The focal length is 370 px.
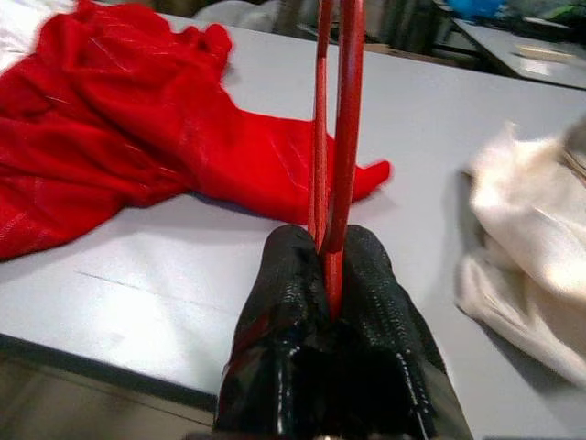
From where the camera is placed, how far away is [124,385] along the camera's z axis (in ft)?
0.545

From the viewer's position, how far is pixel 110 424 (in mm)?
792

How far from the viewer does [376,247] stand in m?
0.077

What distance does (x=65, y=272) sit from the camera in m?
0.198

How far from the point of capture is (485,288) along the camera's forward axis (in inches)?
8.00

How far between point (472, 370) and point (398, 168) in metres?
0.192

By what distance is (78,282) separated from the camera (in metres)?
0.194

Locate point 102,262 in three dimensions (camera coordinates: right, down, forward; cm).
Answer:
(-10.5, 2.5, 20.6)

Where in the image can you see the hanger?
[347,137]

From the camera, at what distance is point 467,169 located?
1.125ft

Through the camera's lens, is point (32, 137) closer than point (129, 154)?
Yes

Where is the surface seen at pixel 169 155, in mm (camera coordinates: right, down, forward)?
(-76, -39, 233)

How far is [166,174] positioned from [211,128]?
4.4 cm

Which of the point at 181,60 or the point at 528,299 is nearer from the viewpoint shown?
the point at 528,299

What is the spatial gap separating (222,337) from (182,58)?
19.9cm

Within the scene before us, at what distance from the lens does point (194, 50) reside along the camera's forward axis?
0.425m

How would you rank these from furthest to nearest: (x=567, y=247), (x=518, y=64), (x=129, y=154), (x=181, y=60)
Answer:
(x=518, y=64)
(x=181, y=60)
(x=129, y=154)
(x=567, y=247)

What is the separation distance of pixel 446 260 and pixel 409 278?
0.111 feet
